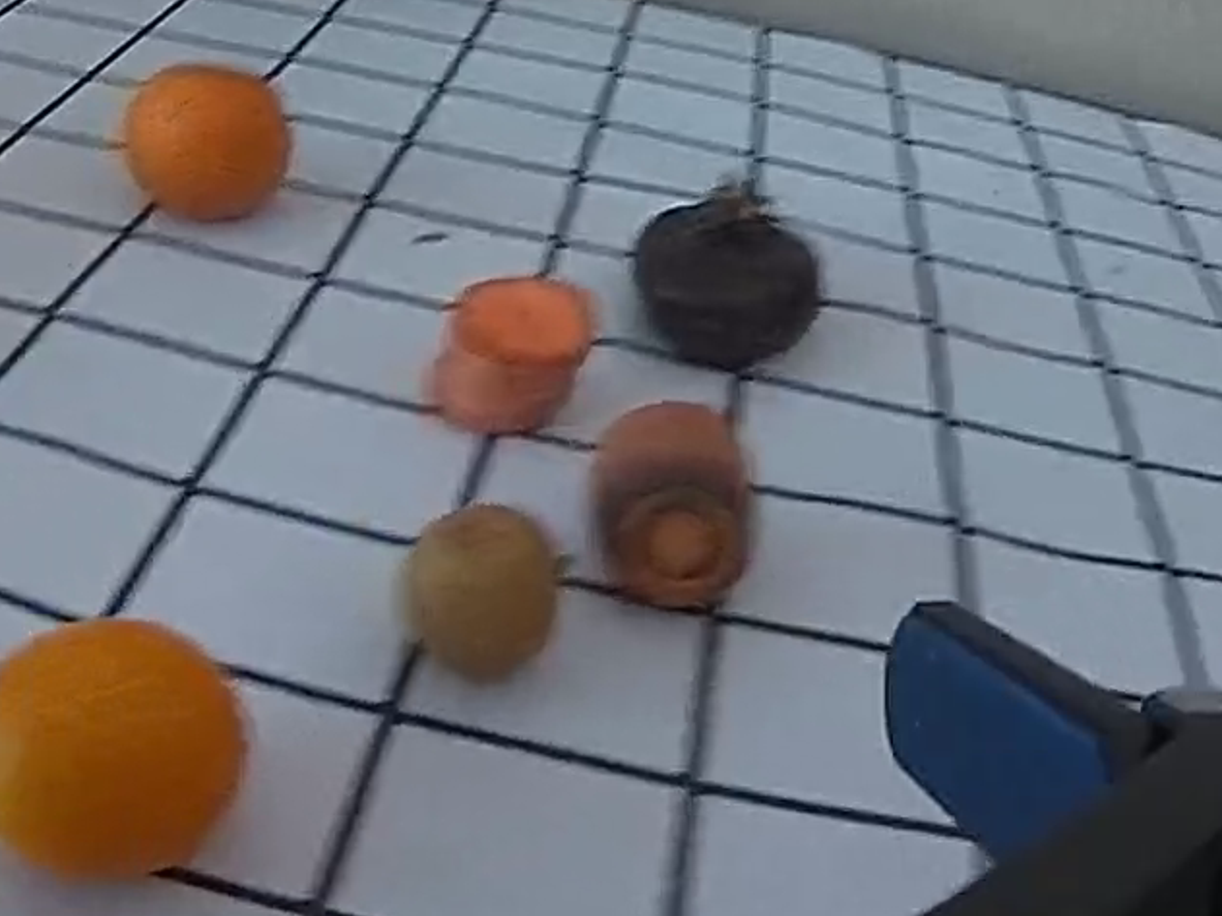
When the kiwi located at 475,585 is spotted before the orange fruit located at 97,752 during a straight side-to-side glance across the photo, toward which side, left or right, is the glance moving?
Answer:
left
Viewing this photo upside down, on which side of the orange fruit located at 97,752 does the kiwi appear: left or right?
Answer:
left
